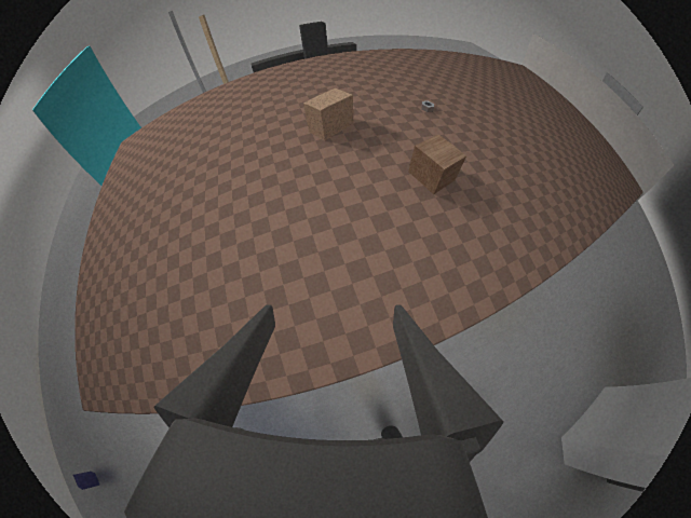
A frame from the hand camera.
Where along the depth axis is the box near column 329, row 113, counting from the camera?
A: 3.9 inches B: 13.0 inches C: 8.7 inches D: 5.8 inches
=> B
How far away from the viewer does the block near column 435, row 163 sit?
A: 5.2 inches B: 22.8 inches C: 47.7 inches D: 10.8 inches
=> D
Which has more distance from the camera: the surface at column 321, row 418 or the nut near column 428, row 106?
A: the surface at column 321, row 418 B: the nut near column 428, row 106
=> A
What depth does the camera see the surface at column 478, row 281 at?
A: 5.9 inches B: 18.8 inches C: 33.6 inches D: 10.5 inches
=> D
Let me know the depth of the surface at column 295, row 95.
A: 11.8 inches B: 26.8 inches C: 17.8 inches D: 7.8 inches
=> C
